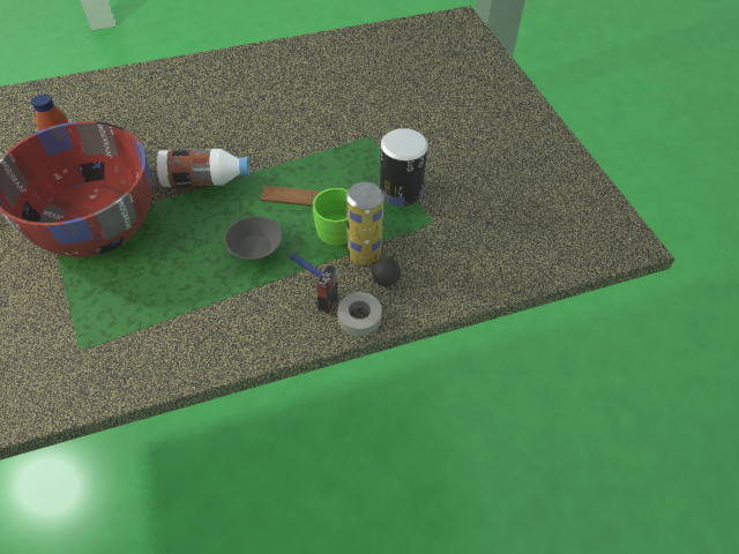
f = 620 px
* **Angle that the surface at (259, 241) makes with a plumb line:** 89 deg
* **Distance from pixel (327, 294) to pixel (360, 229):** 4.2 inches
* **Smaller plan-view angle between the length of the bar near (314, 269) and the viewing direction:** 54 deg
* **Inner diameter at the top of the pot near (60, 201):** 8.5 inches
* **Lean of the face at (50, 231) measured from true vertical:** 1 deg
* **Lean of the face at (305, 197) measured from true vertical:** 88 deg
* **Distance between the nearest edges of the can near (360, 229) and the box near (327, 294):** 2.5 inches
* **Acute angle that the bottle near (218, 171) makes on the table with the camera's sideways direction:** 4 deg
